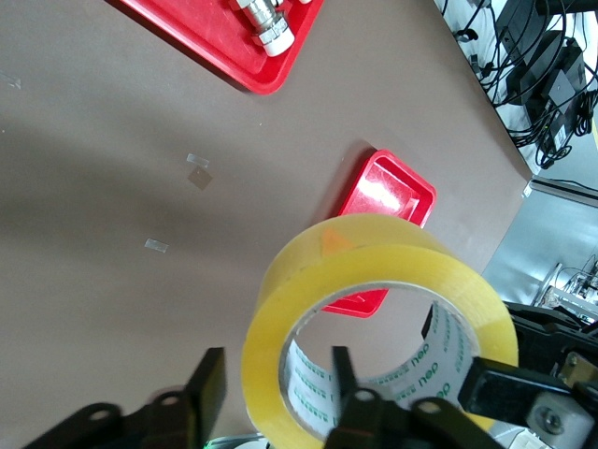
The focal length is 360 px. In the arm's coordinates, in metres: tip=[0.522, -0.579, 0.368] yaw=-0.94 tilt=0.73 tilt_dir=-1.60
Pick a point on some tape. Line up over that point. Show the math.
Tape: at (280, 309)
Where the gripper would land: (263, 346)
Offset right in the image ≈ 0.010 m
Offset up in the image ≈ 0.019 m
Image right, in the arm's axes = (cos(yaw), sin(yaw)) = (cos(-0.94), sin(-0.94)) = (0.590, -0.808)
Image up, in the arm's axes = (-sin(yaw), cos(yaw)) = (0.808, 0.590)
Move = offset right × image right + offset up × image up = 0.010 × (0.590, -0.808) + 0.019 × (0.808, 0.590) = (0.021, 0.003) m
Goal = tip + move = (0.522, -0.579) + (0.021, 0.003) = (0.543, -0.576) m
Distance to move = √(0.021² + 0.003²) = 0.021 m
Lined up before the move (within 0.02 m)? 0.021 ≥ 0.02, so no
